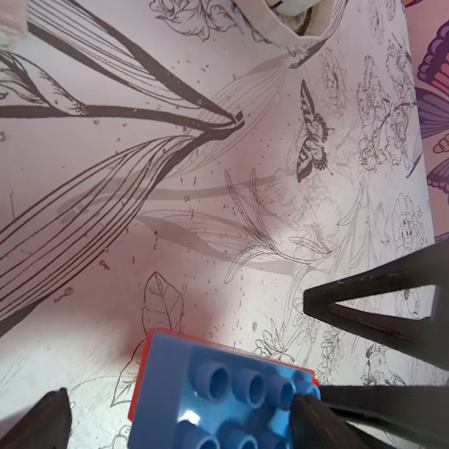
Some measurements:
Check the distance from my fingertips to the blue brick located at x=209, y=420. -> 0.016 m
